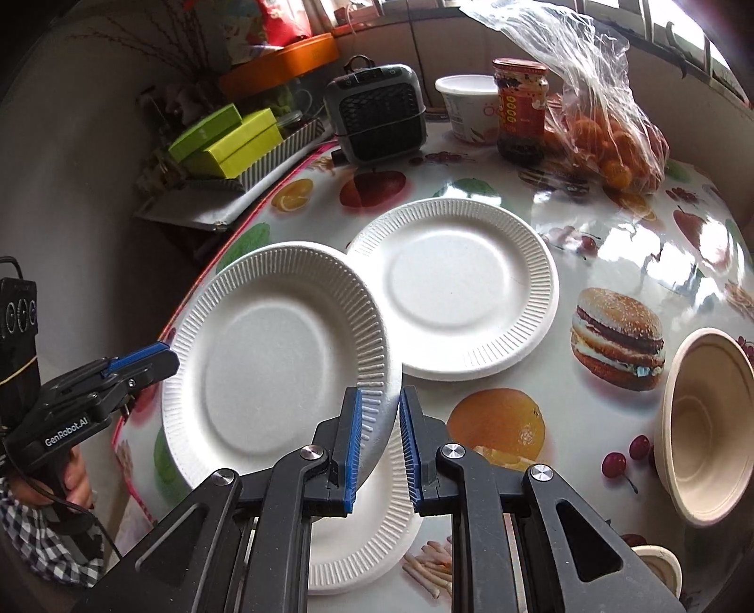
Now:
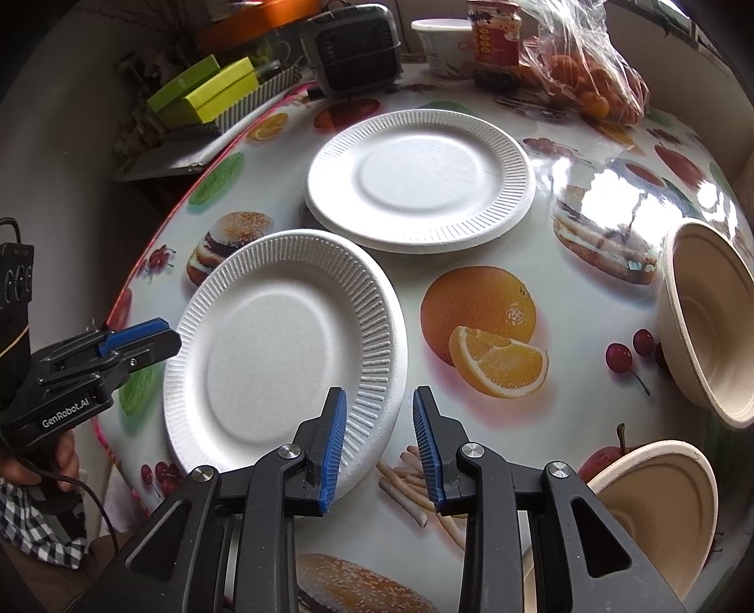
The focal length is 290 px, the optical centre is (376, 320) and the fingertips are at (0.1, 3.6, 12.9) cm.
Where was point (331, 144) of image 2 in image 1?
[361, 238]
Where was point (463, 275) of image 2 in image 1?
[485, 397]
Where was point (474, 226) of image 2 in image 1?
[498, 349]
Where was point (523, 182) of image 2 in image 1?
[547, 294]
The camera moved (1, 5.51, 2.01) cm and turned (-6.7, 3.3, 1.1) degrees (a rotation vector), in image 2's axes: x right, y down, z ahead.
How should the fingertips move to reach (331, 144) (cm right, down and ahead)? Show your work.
Match in image 1: (361, 238)
Lens distortion: too large to triangulate
Depth ≈ 22.1 cm
Right of the camera ≈ -3.9 cm
Down from the camera ≈ -15.6 cm
Offset = (right, down, depth) - fingertips = (-3.9, -15.6, 22.1) - (0.1, 3.6, 12.9) = (-4.0, -19.2, 9.2) cm
Between the fingers? no
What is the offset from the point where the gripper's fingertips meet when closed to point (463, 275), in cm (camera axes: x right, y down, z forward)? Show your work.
Match in image 1: (485, 397)
Lens distortion: too large to triangulate
Depth ≈ 16.5 cm
Right of the camera ≈ 5.2 cm
Down from the camera ≈ -2.6 cm
Offset = (right, down, depth) - fingertips = (5.2, -2.6, 16.5) - (0.1, 3.6, 12.9) = (5.1, -6.2, 3.6) cm
Between the fingers? no
